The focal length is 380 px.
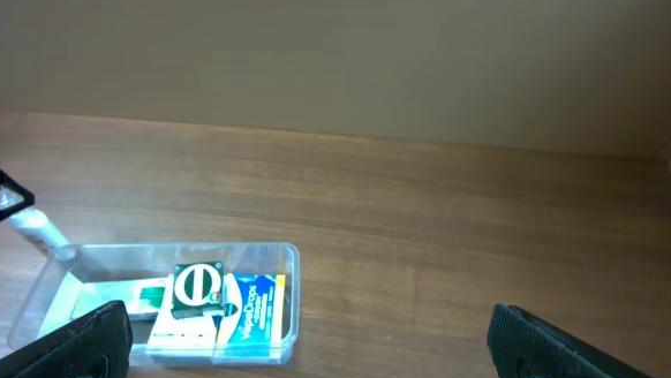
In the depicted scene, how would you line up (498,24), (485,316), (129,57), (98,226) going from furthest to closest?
(129,57)
(98,226)
(498,24)
(485,316)

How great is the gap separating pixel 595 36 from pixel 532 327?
0.646 metres

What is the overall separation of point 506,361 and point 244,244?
431 mm

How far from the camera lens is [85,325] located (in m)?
0.075

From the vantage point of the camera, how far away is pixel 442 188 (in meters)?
0.676

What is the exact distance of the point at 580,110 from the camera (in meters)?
0.665

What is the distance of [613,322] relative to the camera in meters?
0.521

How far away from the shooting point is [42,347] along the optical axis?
65mm

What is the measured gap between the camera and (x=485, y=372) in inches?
18.63

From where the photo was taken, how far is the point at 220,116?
762 mm

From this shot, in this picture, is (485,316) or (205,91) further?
(205,91)

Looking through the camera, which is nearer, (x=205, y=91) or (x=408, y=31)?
(x=408, y=31)

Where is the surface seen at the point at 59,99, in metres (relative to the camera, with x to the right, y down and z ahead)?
(-0.595, -0.193, 0.771)

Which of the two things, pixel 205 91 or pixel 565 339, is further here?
pixel 205 91

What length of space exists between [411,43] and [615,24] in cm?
28.6

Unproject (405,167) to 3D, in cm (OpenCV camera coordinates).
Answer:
(13.0, -4.0, 70.9)

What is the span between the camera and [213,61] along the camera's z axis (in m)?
0.662

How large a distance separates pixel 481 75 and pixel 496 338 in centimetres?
61.8

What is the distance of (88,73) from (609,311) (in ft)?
3.181

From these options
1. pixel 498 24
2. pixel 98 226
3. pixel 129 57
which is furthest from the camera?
pixel 129 57

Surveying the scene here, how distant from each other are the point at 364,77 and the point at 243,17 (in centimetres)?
22.5

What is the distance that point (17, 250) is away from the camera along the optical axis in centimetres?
56.9

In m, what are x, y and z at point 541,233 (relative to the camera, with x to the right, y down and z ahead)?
(0.332, 0.072, 0.617)
